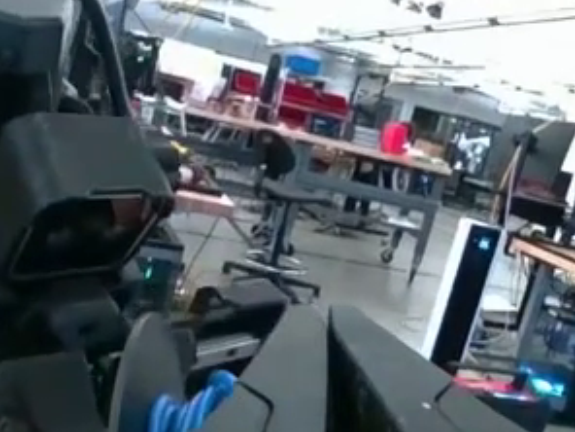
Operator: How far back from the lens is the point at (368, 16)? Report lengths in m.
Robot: 5.440 meters.
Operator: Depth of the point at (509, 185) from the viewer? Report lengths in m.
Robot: 3.724 meters.
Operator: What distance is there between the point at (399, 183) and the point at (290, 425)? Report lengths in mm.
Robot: 5051 millimeters.
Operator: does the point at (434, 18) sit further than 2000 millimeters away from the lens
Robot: Yep.
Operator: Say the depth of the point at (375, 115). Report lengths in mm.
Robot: 5473 millimeters.
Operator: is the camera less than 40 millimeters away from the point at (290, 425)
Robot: Nope.
